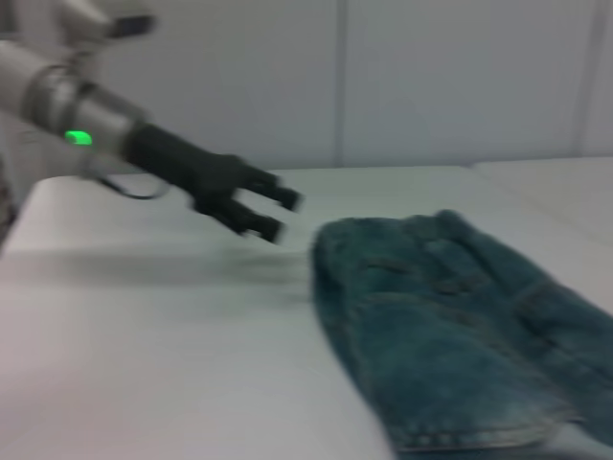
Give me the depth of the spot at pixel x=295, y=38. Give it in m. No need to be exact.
Close to 0.77 m.
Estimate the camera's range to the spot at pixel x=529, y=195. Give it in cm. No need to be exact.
75 cm from the camera.
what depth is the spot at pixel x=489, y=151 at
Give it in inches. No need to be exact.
Roughly 35 in.
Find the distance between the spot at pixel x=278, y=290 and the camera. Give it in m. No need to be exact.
0.49 m, roughly.
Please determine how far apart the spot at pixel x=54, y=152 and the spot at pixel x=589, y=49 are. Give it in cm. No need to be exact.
approx 77 cm
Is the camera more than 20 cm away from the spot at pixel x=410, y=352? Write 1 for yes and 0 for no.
1
